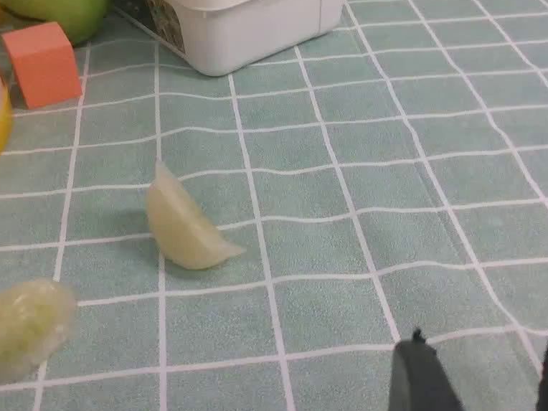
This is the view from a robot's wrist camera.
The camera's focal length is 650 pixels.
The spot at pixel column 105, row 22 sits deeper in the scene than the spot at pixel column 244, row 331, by 218 mm.
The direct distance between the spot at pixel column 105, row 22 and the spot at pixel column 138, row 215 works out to 223 mm.
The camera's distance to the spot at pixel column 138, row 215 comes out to 326 mm.
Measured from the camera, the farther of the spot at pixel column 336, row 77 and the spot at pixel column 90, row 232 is the spot at pixel column 336, row 77.
